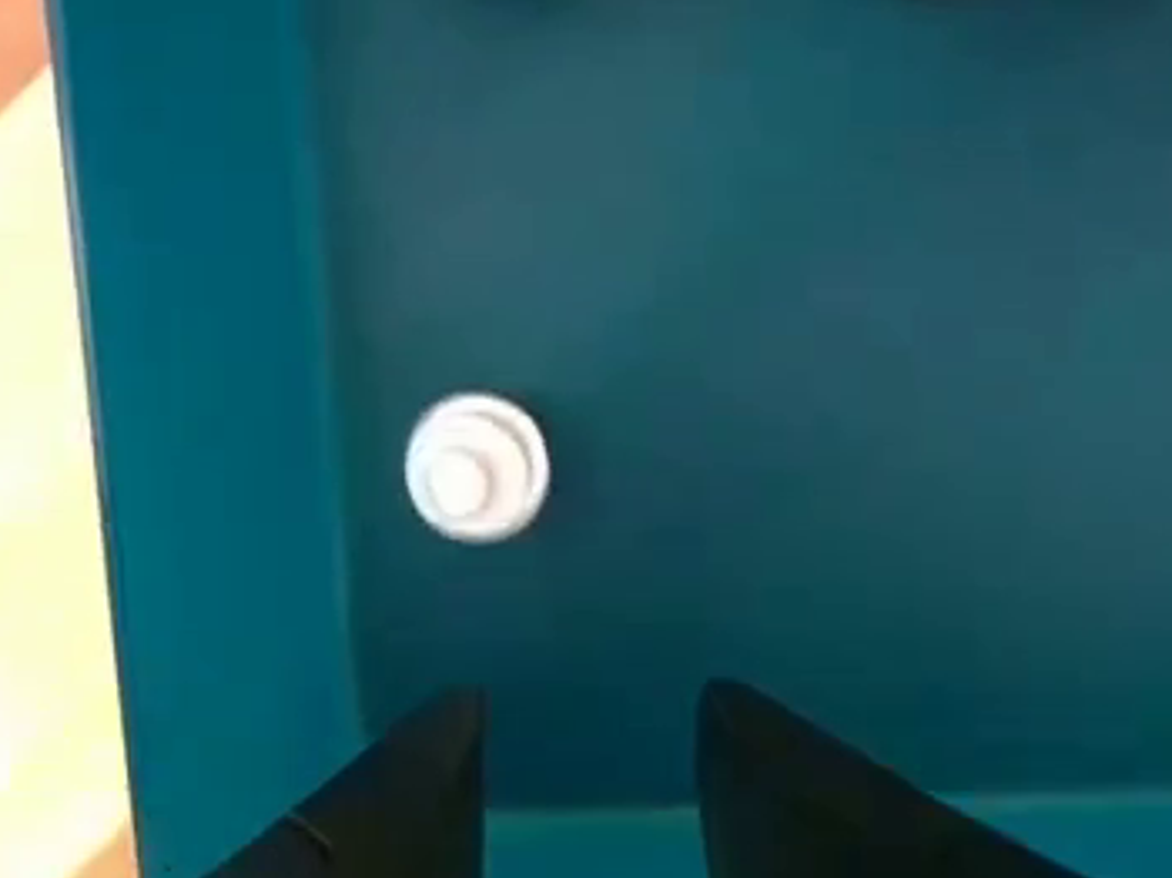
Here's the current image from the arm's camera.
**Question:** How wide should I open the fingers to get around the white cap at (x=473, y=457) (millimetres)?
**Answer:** 17 millimetres

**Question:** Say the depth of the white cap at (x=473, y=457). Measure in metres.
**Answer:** 0.129 metres

